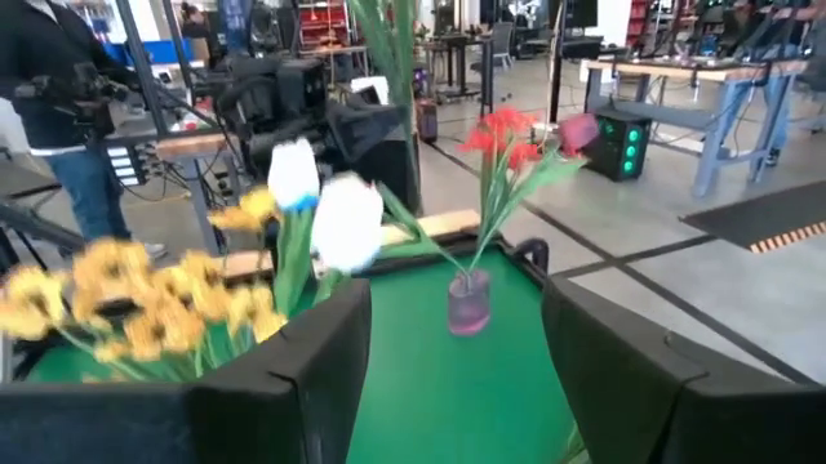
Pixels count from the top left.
the purple vase grasp width ... 2.1 in
